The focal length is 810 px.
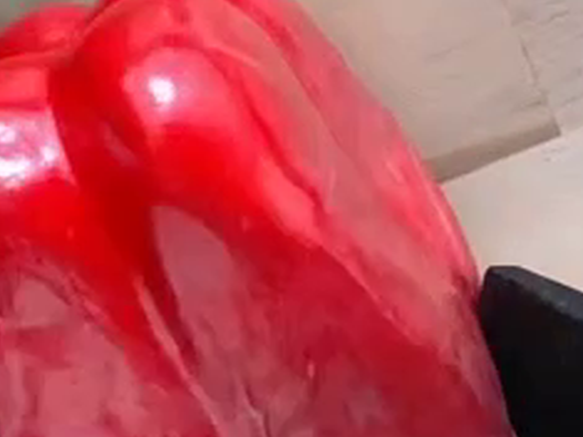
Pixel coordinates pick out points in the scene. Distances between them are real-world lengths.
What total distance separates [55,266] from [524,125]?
0.085m

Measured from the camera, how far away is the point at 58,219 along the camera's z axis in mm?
83

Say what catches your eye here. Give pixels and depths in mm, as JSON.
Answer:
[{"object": "red pepper", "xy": [207, 294], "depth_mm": 85}]

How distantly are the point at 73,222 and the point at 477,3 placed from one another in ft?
0.243

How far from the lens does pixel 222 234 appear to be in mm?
82

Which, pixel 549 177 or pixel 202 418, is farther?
pixel 549 177

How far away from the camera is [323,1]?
0.409 ft

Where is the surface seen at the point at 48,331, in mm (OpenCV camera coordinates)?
(-27, 13, 88)

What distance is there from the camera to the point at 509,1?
126mm

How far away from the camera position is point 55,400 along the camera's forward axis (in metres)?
0.092

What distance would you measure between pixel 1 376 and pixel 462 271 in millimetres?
60

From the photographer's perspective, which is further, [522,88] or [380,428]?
[522,88]

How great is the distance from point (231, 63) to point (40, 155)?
2.2 centimetres

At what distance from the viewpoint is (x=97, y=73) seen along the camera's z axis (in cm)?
8.0

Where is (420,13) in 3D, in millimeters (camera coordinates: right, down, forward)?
(19, -32, 127)

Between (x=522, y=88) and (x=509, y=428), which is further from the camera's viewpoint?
(x=522, y=88)

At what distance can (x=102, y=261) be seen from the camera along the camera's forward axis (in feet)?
0.279

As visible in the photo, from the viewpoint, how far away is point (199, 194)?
0.264 ft
